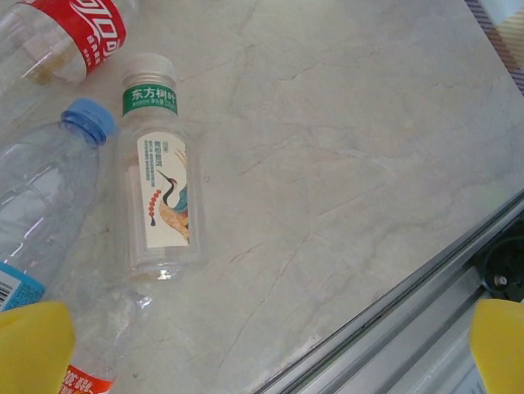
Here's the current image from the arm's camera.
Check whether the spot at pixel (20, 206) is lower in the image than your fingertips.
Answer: no
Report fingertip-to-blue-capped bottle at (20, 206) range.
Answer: 186 millimetres
